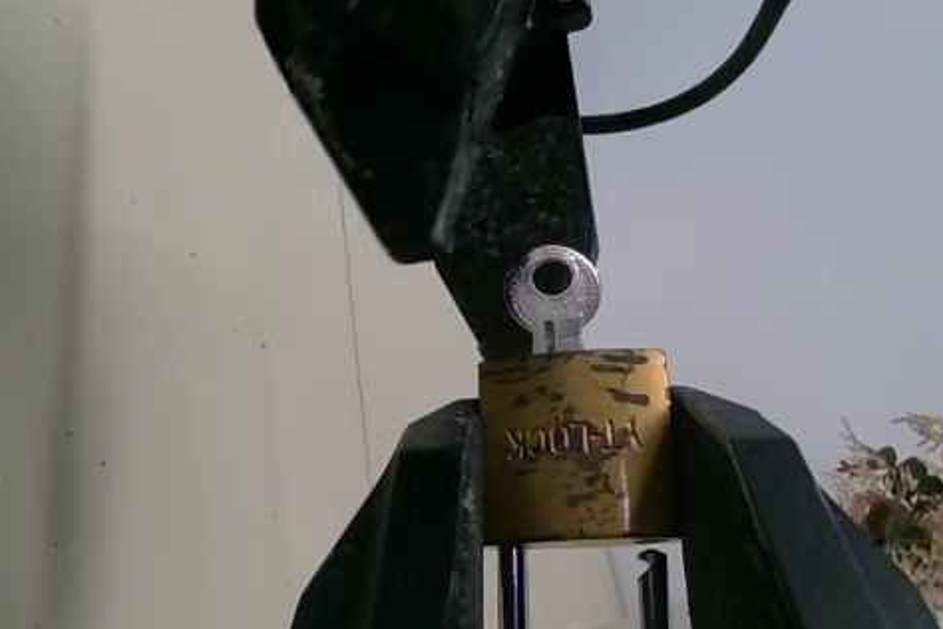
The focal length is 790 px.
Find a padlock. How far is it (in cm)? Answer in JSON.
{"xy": [575, 422], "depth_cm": 9.2}
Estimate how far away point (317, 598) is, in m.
0.068
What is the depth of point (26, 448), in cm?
17.2
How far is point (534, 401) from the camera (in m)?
0.095
